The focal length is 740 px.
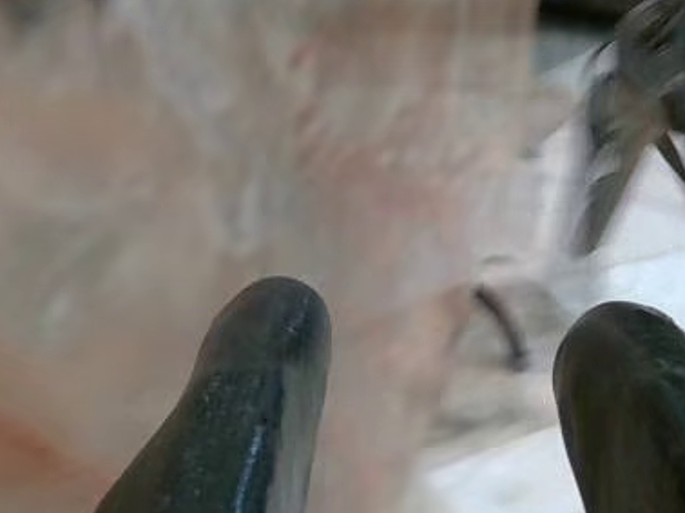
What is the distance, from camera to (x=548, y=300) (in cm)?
108.5

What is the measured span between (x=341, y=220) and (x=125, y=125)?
6.58 inches

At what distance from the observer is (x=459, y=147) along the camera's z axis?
0.574 m

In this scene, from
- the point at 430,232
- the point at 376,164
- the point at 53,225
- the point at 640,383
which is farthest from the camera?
the point at 430,232

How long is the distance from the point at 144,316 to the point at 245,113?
7.8cm

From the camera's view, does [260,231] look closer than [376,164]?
Yes

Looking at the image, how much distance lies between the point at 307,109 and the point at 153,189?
10.3cm

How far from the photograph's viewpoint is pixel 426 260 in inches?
21.05

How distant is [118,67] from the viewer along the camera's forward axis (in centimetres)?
18.5

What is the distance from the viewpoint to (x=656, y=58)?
169 mm

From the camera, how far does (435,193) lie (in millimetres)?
529

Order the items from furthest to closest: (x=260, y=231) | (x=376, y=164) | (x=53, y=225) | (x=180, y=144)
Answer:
(x=376, y=164)
(x=260, y=231)
(x=180, y=144)
(x=53, y=225)

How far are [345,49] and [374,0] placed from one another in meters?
0.039

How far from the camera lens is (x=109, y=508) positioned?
6.2 cm

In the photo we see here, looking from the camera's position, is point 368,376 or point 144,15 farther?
point 368,376

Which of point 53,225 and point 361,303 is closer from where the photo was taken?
point 53,225

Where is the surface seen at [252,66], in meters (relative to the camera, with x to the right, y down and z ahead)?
(-0.029, -0.062, 0.248)

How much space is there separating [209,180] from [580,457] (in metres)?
0.165

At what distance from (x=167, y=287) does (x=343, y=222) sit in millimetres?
144

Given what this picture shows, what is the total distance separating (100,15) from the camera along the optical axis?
175mm

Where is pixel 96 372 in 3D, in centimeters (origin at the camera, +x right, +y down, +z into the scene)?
(-6.4, 3.1, 19.5)

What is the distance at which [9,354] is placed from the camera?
165mm

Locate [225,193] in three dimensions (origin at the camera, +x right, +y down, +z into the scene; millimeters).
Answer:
(-38, -20, 244)
